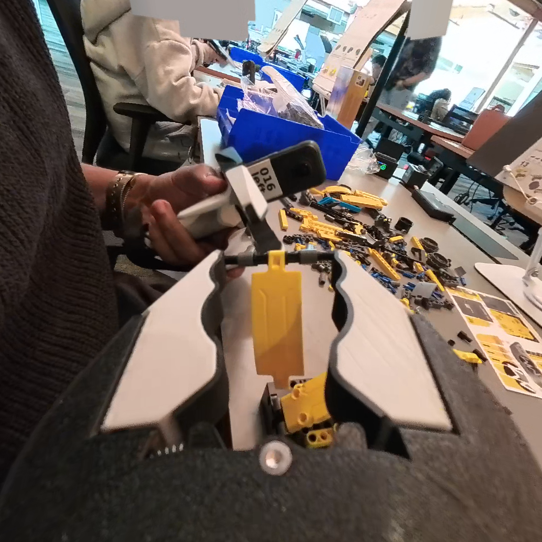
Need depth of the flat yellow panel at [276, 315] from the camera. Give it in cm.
Around 13.1 centimeters.
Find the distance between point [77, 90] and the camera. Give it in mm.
Around 2972 millimeters.
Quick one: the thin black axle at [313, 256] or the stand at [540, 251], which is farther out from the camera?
The stand.
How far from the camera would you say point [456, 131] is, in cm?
Around 289.0 centimeters.
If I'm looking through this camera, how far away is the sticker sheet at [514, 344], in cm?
Around 36.1 centimeters.
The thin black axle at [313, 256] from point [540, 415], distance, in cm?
Around 33.6 centimeters.
